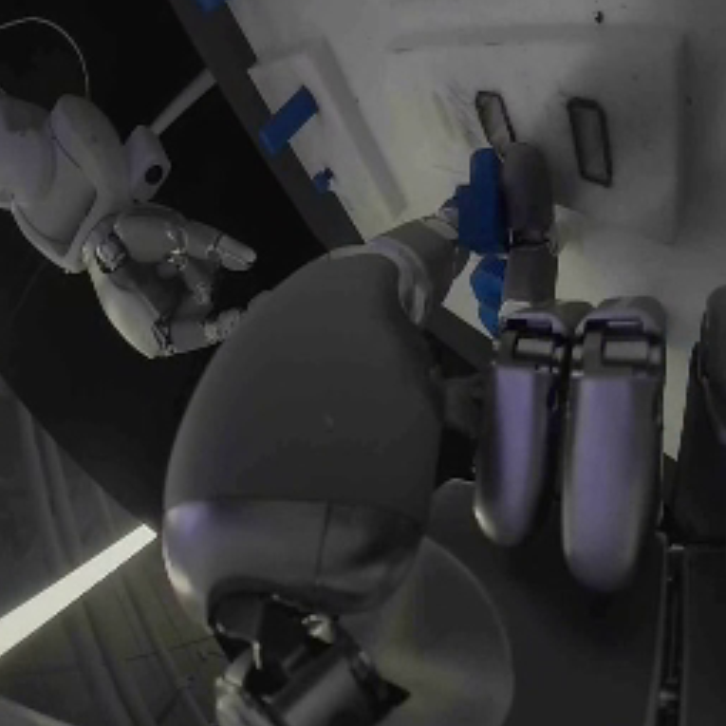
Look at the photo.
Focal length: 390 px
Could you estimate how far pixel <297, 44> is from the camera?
It's roughly 21.1 centimetres from the lens.

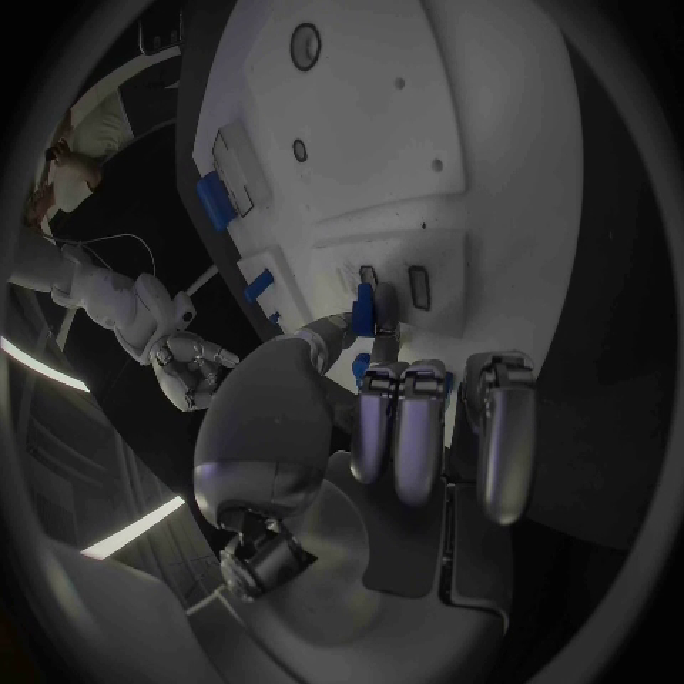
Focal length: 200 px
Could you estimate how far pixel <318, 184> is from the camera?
It's roughly 10.6 centimetres from the lens.

